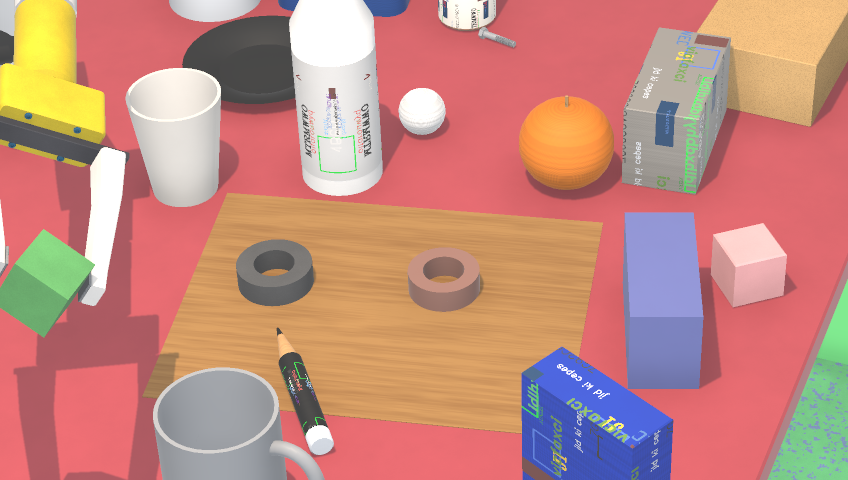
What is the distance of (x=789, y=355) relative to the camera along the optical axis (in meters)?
1.540

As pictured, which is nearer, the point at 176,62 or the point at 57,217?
the point at 57,217

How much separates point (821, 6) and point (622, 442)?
0.689m

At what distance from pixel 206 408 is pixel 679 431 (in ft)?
1.101

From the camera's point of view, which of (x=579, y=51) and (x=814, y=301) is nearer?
(x=814, y=301)

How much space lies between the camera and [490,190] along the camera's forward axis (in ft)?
5.620

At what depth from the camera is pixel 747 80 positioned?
5.795ft

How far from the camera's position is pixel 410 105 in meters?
1.754

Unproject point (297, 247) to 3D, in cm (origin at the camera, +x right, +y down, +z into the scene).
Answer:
(-9.9, 0.6, 163.1)

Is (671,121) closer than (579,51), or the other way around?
(671,121)

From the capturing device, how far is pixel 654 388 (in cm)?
151.7

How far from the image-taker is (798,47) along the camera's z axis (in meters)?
1.750

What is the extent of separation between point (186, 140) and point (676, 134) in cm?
39.1

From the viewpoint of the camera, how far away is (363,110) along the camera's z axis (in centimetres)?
167.2

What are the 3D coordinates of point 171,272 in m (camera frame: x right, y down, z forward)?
(-0.199, 0.026, 1.644)

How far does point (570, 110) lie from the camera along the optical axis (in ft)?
5.491

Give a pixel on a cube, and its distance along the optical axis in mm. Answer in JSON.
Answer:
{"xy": [748, 265], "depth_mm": 1562}

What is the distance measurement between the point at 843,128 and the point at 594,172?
0.237 metres
